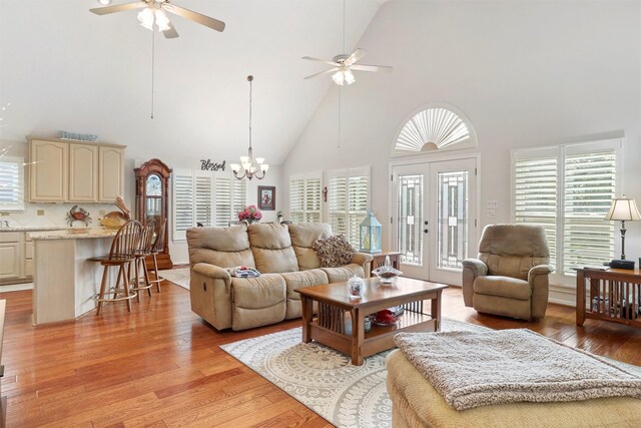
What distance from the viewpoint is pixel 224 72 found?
262 inches

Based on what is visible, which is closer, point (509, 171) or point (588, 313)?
point (588, 313)

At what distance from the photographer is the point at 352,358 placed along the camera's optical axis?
2.92 metres

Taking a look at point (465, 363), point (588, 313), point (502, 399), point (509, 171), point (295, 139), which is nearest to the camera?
point (502, 399)

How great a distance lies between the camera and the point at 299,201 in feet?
29.4

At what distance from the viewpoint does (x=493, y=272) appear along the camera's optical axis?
465 centimetres

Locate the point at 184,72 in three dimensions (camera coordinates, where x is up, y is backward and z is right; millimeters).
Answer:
(2411, -6371, -2317)

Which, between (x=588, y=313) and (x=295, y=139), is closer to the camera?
(x=588, y=313)

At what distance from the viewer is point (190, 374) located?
278 centimetres

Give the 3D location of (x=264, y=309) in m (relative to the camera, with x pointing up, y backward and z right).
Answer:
(-0.96, -3.78, -0.56)

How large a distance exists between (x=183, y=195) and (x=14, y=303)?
12.1 ft

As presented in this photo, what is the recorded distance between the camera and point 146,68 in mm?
6074

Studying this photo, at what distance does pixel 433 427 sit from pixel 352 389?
1.37 meters

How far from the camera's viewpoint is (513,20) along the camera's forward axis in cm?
508

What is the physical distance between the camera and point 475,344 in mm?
1690

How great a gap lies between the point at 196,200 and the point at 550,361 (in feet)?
25.2

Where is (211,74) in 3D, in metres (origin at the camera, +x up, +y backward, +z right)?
(2.47, -6.61, -1.92)

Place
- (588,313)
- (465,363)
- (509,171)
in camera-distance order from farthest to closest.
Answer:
1. (509,171)
2. (588,313)
3. (465,363)

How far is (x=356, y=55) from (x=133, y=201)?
5.49 meters

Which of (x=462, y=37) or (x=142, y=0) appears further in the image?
(x=462, y=37)

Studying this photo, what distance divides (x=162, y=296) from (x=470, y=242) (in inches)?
179

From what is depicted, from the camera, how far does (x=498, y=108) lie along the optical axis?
5.30m

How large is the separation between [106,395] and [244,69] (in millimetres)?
5735
